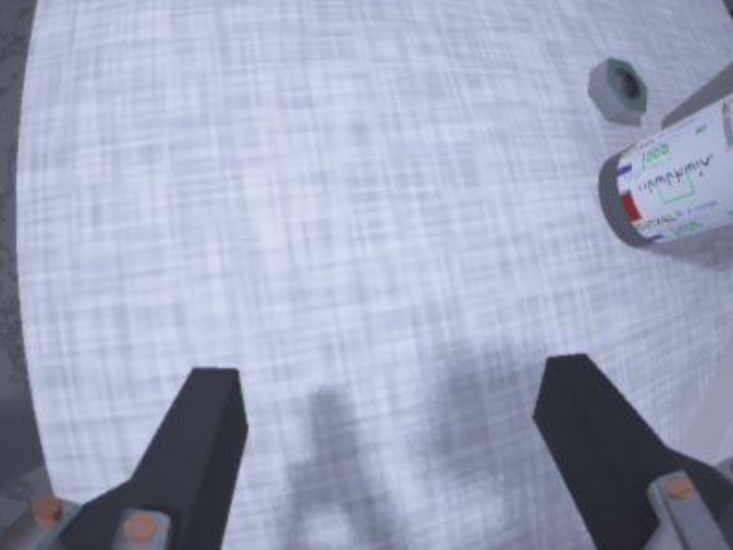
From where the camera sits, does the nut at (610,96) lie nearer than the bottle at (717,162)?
nope
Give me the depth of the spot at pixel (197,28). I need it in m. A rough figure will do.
0.17 m
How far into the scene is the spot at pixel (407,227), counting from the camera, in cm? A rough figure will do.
18 cm
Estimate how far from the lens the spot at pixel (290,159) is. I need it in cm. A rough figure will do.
17 cm
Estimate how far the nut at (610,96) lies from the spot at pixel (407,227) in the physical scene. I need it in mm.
140 mm
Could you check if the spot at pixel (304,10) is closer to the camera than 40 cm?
yep
